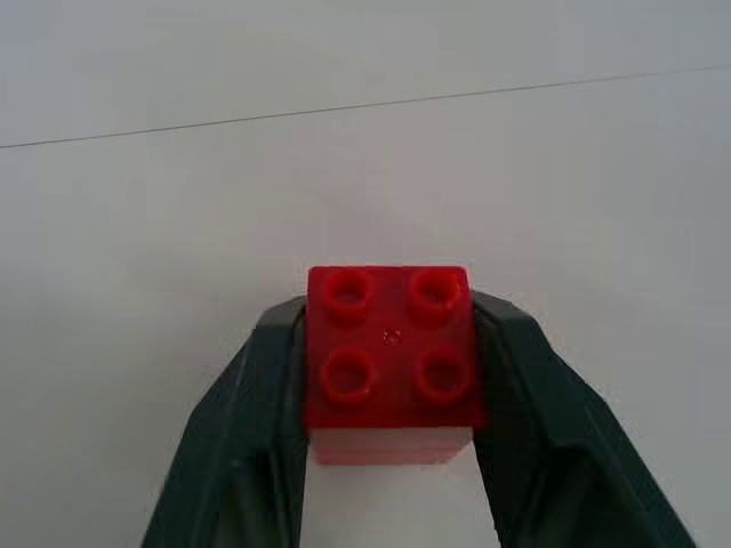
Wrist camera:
What distance is the surface at (310, 306) from the camera at? Answer in mm. Just the number.
=> 80
how far between the surface at (459, 434) and the red block at pixel (388, 348)
Answer in mm. Just the number.
=> 19
